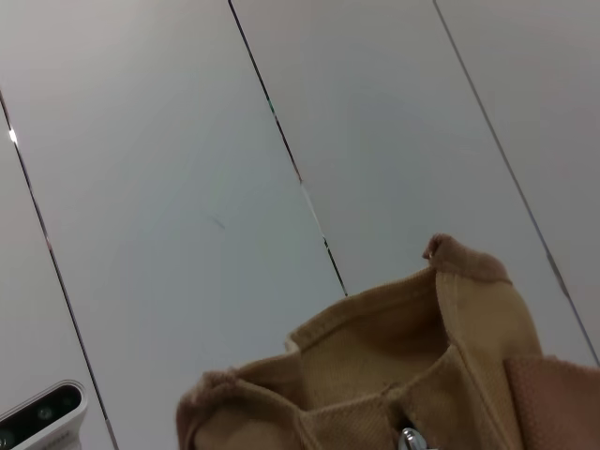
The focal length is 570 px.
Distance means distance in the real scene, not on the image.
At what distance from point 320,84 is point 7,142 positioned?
0.439m

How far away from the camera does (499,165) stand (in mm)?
612

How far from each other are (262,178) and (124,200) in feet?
0.728

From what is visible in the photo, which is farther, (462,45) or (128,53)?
(128,53)

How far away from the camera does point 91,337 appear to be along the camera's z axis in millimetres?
756

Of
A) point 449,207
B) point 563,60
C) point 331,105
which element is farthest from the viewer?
point 331,105

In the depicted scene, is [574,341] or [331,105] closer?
[574,341]

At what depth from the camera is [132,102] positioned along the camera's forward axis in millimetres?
866

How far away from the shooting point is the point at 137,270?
0.804 m

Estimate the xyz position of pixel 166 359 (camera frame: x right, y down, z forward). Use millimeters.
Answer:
(-194, 185, 791)

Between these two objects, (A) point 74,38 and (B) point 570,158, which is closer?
(B) point 570,158

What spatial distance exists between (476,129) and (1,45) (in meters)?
0.656

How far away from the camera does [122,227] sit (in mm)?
810

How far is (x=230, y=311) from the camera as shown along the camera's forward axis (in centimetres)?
84.7

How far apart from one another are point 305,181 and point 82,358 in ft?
1.398

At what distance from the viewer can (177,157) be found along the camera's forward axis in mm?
874

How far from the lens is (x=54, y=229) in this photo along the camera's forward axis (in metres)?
0.771

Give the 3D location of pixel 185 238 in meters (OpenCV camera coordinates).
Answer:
(-0.180, 0.018, 0.846)

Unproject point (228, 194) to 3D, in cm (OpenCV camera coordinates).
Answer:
(-12.3, -5.0, 89.3)

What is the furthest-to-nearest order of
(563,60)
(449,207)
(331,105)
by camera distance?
(331,105) → (449,207) → (563,60)

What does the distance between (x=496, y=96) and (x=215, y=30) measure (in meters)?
0.543

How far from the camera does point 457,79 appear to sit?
63.2cm

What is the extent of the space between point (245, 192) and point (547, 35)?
1.660 feet
